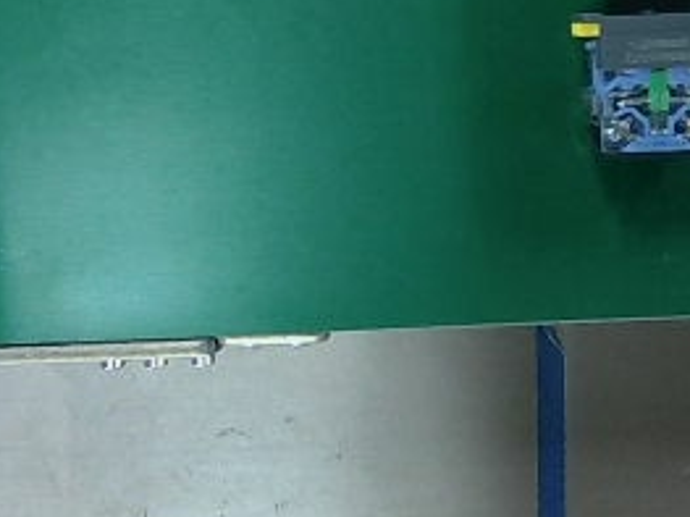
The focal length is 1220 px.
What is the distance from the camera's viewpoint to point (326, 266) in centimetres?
36.8

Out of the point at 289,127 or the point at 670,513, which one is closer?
the point at 289,127

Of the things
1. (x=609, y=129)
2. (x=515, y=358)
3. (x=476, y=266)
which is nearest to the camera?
(x=609, y=129)

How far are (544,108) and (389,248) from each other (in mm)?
62

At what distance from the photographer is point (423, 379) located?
1.446ft

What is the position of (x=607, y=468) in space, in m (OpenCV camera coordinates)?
(0.095, 0.076, 0.440)

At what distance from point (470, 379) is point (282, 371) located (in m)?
0.069

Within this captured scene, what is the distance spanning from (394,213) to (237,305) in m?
0.055

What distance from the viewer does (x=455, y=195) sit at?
36.4cm

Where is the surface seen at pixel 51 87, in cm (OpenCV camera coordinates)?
(-8.8, -5.1, 36.9)

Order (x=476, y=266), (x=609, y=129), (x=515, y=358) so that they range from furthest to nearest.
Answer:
1. (x=515, y=358)
2. (x=476, y=266)
3. (x=609, y=129)

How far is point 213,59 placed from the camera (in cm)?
36.5

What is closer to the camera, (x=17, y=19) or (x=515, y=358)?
(x=17, y=19)

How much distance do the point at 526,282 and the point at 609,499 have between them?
119 mm

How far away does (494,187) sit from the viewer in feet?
1.190

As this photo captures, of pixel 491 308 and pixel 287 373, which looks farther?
pixel 287 373

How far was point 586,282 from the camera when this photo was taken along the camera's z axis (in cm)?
36.3

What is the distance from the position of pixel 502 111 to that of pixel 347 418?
0.140 metres

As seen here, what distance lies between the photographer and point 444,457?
0.443 meters

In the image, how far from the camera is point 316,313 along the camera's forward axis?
1.211 ft

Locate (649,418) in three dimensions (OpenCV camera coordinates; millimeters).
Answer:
(110, 58, 437)

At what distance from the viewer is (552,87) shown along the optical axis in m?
0.359

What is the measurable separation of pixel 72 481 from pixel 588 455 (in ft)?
0.621
